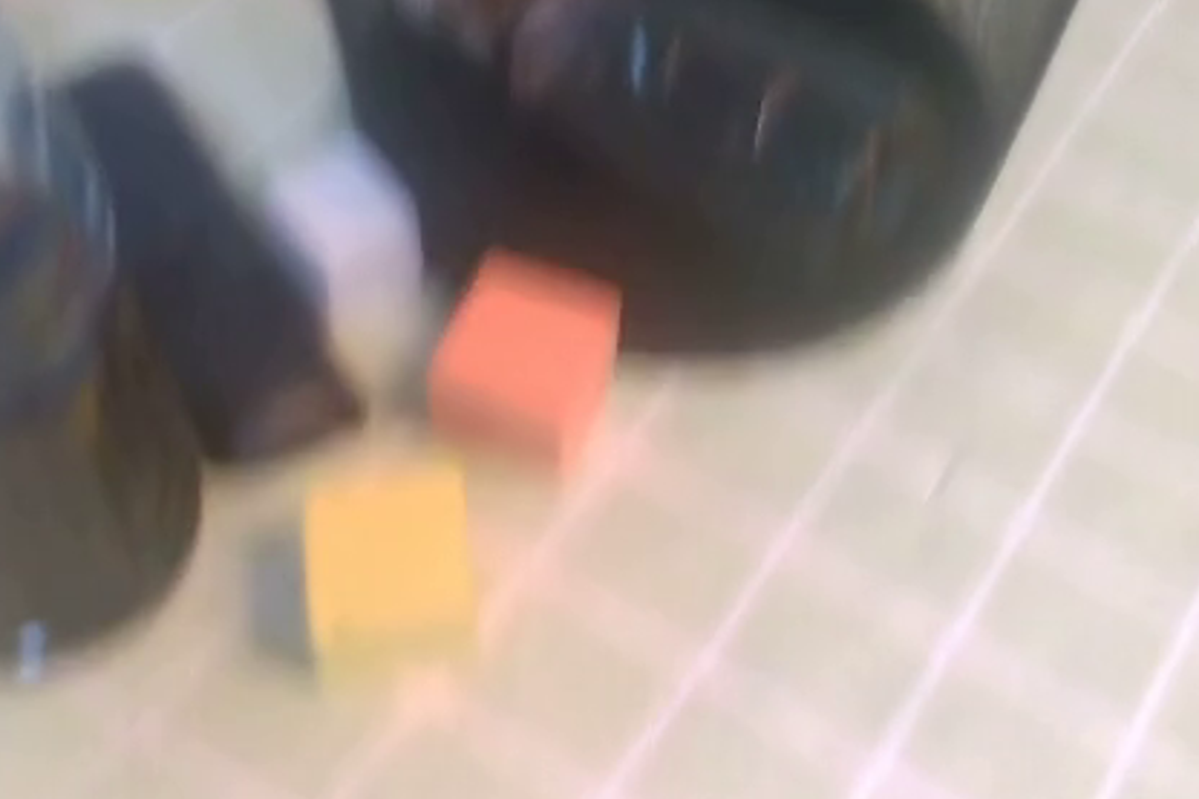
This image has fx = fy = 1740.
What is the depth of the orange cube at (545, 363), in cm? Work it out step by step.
Physical size ~ 4.4 cm
Edges: (447, 334), (610, 383)
Apparent size = sqrt((610 - 447)**2 + (383 - 334)**2) = 170 px
Distance = focal length * physical size / apparent size = 1740 * 4.4 / 170 = 45.0 cm
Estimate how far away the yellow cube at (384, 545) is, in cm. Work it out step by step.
Physical size ~ 4.2 cm
Edges: (376, 472), (398, 658)
Apparent size = sqrt((398 - 376)**2 + (658 - 472)**2) = 187 px
Distance = focal length * physical size / apparent size = 1740 * 4.2 / 187 = 39.1 cm
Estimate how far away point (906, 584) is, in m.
0.436
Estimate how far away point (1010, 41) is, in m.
0.436
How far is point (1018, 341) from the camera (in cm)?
48.7
